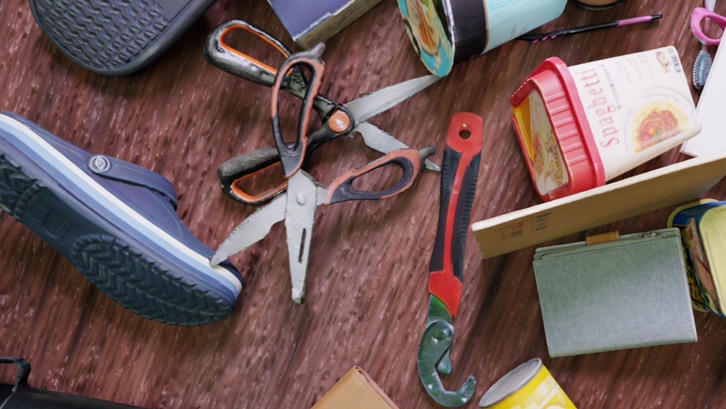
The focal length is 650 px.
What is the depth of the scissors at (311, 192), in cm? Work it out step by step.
Opposite edges: (322, 44), (295, 302)
Actual size across the view ≈ 22.4 cm
Size in the image = √((322 − 295)² + (302 − 44)²) = 259 px
Distance = focal length × actual size ÷ size in the image = 650 × 22.4 ÷ 259 = 56.2 cm
